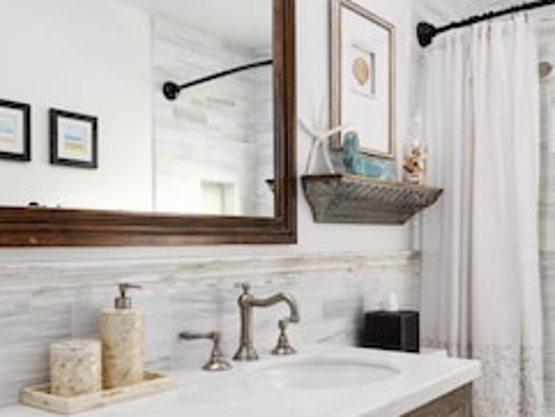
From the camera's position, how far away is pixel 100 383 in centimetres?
129

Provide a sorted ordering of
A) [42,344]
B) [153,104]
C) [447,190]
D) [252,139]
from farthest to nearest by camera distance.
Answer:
[447,190], [252,139], [153,104], [42,344]

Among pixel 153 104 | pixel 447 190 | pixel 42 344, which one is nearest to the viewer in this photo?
pixel 42 344

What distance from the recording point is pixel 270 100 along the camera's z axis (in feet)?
6.36

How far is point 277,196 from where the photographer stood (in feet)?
6.38

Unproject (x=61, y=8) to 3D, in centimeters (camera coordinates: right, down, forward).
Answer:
(-45, -41, 142)

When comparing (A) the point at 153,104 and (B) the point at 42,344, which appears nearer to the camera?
(B) the point at 42,344

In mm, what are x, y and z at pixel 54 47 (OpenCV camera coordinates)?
(-457, -327, 1399)

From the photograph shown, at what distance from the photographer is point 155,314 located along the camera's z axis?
1.57 metres

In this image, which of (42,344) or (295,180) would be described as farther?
(295,180)

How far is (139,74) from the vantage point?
5.11ft

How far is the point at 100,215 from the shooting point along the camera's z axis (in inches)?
56.9

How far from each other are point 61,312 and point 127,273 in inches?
7.3

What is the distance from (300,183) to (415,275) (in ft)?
3.03

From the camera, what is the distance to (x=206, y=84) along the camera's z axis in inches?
68.3

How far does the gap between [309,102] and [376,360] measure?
2.76 ft

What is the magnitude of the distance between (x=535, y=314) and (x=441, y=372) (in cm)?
117

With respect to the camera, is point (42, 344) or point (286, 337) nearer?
point (42, 344)

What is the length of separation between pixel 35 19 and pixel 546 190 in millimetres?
2474

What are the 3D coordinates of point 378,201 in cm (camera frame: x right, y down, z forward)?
(35, -2, 225)

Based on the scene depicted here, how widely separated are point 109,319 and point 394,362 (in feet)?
2.56

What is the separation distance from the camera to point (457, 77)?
2723 millimetres

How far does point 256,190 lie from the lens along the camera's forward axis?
189cm
